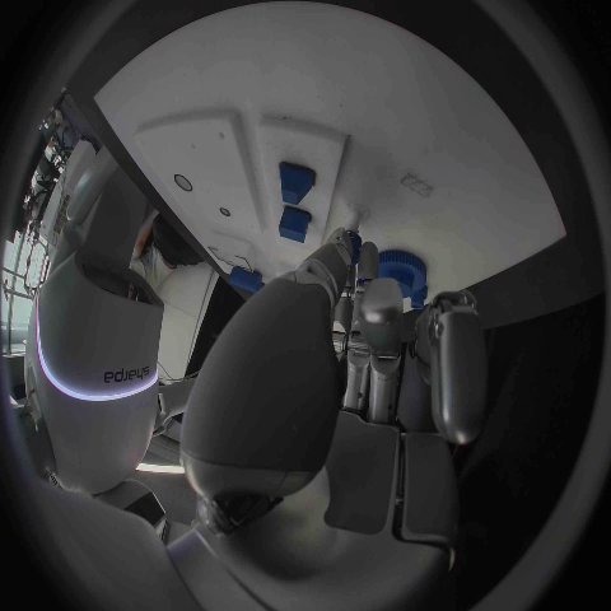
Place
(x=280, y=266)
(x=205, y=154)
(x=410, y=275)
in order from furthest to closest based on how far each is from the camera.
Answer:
(x=280, y=266)
(x=410, y=275)
(x=205, y=154)

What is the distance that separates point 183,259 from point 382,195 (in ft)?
5.776

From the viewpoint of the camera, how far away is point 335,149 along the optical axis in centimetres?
7.9

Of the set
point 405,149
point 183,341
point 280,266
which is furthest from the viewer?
point 183,341

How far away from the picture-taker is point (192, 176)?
4.74 inches

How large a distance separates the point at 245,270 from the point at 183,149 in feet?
0.743

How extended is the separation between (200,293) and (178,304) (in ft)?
0.803

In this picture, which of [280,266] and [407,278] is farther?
[280,266]

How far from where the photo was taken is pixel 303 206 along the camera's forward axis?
0.126 m

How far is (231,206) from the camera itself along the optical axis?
0.151 meters

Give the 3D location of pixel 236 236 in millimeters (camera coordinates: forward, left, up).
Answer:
(220, 98, 79)

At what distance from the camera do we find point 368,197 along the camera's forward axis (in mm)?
109

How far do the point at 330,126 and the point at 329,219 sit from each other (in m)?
0.070

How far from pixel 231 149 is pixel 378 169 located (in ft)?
0.322

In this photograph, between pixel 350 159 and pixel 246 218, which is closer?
pixel 350 159

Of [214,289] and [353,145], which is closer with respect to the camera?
[353,145]

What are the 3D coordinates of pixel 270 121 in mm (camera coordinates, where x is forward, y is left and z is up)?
(77, 21, 86)

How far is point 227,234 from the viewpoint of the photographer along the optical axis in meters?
0.223

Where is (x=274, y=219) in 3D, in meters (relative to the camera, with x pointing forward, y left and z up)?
(0.151, 0.031, 0.065)

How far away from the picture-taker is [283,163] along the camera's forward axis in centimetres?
9.5

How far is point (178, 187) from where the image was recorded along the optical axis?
137mm

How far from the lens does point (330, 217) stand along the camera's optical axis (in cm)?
13.9
